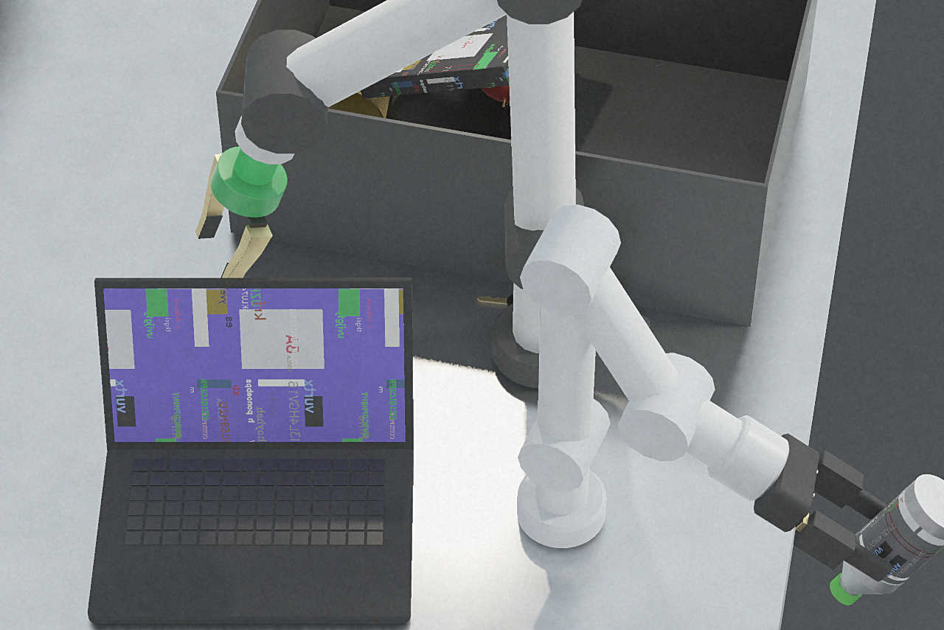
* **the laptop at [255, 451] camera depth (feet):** 8.7
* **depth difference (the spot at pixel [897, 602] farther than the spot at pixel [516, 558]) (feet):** 2.5
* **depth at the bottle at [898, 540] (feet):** 7.9
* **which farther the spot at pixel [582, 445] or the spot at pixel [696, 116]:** spot at pixel [696, 116]
